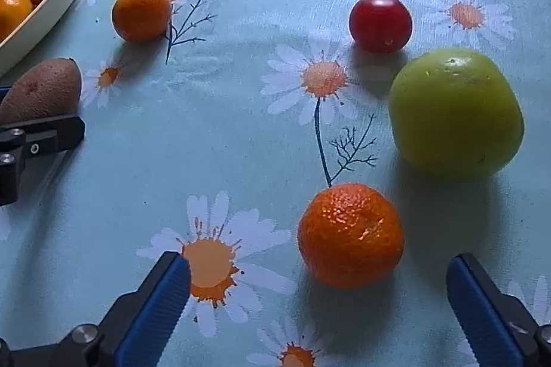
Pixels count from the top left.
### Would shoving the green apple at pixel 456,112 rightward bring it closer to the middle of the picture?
No.

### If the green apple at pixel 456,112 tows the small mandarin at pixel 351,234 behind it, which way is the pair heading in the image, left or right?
Right.

